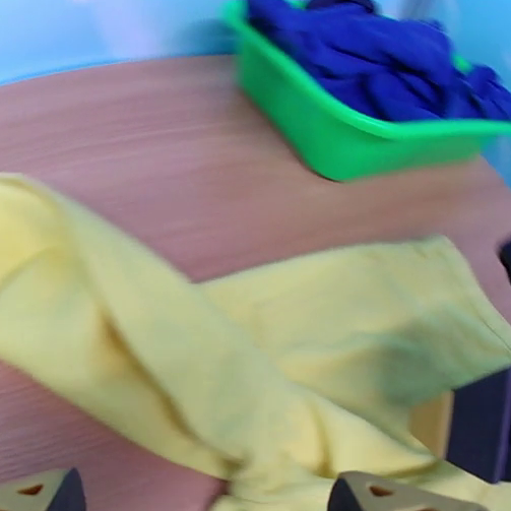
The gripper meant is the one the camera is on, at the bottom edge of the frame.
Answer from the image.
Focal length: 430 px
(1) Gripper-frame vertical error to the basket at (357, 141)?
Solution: up by 4.0 centimeters
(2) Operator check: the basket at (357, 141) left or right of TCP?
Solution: right
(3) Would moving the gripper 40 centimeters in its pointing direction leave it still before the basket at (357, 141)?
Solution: no
